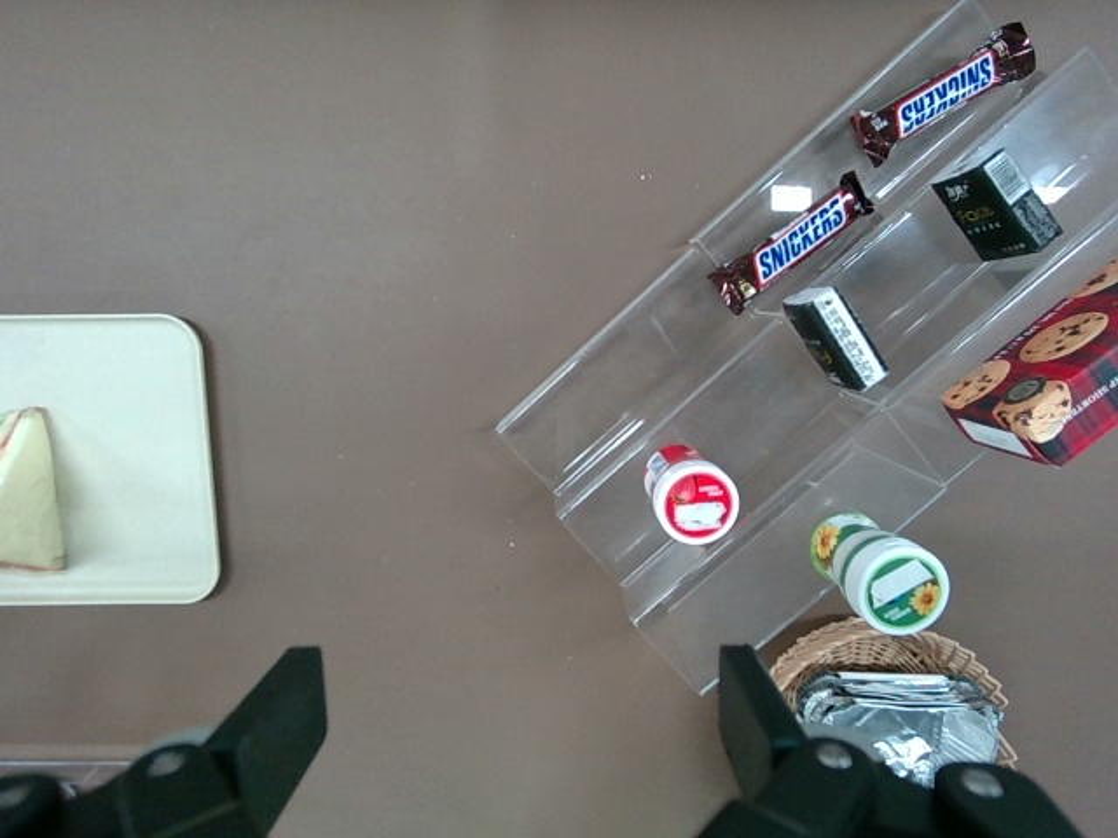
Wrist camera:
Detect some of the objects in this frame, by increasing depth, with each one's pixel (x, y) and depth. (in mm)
1. white green lidded container: [890, 580]; 381 mm
2. white green lidded container: [694, 500]; 410 mm
3. chocolate bar: [832, 334]; 435 mm
4. chocolate bar: [739, 280]; 523 mm
5. clear plastic tiered rack: [673, 365]; 606 mm
6. wicker basket: [849, 643]; 621 mm

